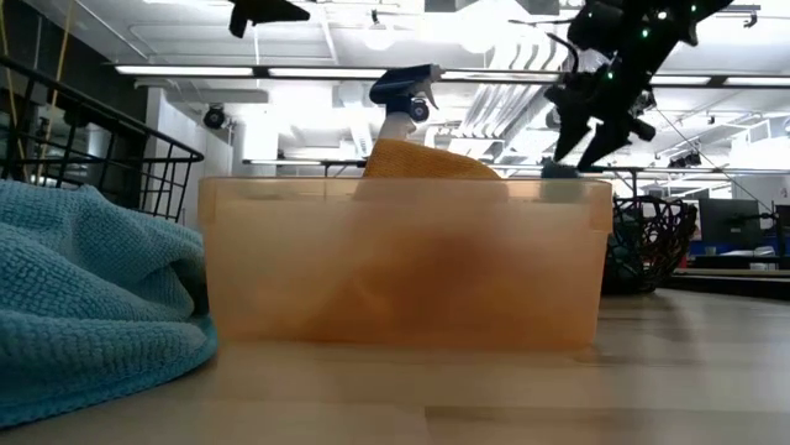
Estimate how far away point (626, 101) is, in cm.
54.2
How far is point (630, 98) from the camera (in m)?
0.54
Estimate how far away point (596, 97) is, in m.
0.56
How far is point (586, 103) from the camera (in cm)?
53.0
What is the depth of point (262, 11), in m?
0.54
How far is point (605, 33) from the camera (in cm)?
54.4
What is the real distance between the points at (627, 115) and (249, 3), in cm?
53.7
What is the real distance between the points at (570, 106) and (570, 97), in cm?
1.3
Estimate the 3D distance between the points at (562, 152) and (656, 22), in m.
0.19
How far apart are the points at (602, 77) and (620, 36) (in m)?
0.06
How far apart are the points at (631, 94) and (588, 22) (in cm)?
11.9
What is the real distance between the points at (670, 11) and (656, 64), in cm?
6.4
